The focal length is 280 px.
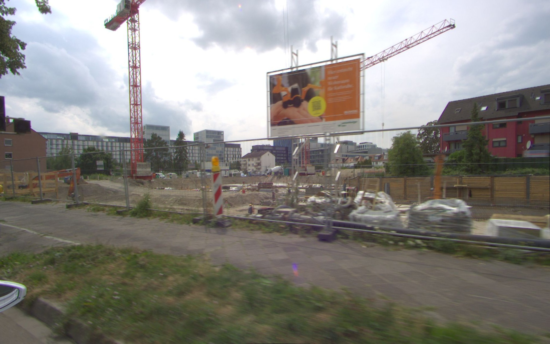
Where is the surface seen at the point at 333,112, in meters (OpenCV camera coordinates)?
(1.68, -1.81, 8.16)

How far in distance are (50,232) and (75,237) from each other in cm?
102

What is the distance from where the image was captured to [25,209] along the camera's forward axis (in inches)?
411

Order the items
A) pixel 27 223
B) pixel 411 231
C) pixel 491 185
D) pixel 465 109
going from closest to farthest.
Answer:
pixel 411 231
pixel 27 223
pixel 491 185
pixel 465 109

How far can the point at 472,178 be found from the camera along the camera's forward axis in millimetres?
32590

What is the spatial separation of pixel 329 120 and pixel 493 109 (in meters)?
50.5

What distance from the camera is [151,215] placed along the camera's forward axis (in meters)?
8.41

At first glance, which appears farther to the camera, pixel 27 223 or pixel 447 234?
pixel 27 223

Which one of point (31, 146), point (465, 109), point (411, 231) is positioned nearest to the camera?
point (411, 231)

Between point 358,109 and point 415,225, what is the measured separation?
3397 millimetres

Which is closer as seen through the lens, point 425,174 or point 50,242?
point 50,242

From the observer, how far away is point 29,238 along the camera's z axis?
6.16 m

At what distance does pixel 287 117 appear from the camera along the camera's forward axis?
8.90m

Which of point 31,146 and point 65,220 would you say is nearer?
point 65,220

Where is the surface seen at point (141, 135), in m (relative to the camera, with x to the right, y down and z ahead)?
(-34.35, -10.20, 72.07)

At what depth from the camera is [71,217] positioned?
27.7 feet

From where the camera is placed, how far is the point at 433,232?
585 cm

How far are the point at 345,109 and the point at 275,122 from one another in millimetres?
2304

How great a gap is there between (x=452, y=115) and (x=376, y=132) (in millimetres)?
54297

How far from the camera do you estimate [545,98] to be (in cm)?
4022

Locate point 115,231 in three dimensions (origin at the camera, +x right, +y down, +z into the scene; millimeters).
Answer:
(-3679, 1195, 6475)

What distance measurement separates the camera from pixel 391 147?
38.4 metres

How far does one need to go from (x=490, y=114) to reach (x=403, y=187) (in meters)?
21.8
